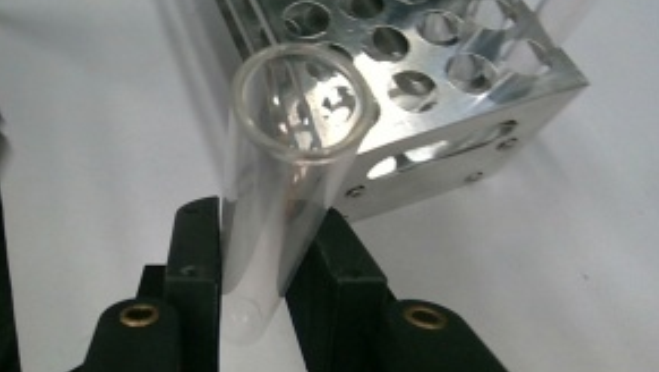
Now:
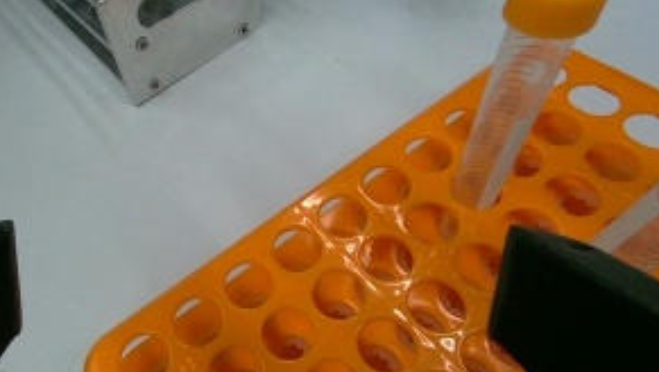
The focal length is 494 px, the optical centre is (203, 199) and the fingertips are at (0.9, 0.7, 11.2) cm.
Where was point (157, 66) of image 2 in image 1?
[355, 208]
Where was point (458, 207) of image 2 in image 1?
out of view
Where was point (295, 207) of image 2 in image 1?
out of view
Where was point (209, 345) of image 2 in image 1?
out of view
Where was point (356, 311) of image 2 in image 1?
out of view
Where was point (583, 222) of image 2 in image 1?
out of view
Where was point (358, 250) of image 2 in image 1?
out of view
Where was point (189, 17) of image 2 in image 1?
[425, 170]
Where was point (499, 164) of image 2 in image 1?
out of view
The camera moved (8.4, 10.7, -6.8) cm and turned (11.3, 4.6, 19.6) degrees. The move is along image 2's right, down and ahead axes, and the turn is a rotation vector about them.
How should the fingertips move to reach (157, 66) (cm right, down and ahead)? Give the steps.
Same point in image 1: (355, 208)
Lens distortion: small
Without the rotation = (355, 208) rotated by (-11.3, -4.6, -19.6) degrees = (326, 259)
Disparity in y = 259 - 66 = 193 px
Pixels from centre = 259 - 199 = 60 px
Depth = (focal length * move down - pixels from centre * move ahead) / disparity = (494 * 10.7 - 60 * (-6.8)) / 193 = (5285.8 - (-408)) / 193 = 5693.8 / 193 = 29.5 cm
Right of the camera = (x - centre x) * depth / focal length = (157 - 203) * 29.5 / 494 = -2.7 cm
Down from the camera = (y - centre y) * depth / focal length = (66 - 199) * 29.5 / 494 = -7.9 cm
From the fingertips = (right, down, depth) - fingertips = (-2.7, -7.9, 29.5) - (0.9, 0.7, 11.2) = (-3.6, -8.6, 18.3) cm
Between the fingers? no
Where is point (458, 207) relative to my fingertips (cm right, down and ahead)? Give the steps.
Same point in image 1: out of view, so can't triangulate
Depth ≈ 18.0 cm
Right of the camera = (x - centre x) * depth / focal length = (458 - 203) * 18.0 / 494 = 9.3 cm
Down from the camera = (y - centre y) * depth / focal length = (207 - 199) * 18.0 / 494 = 0.3 cm
From the fingertips = (right, down, depth) - fingertips = (9.3, 0.3, 18.0) - (0.9, 0.7, 11.2) = (8.4, -0.4, 6.8) cm
Between the fingers? no
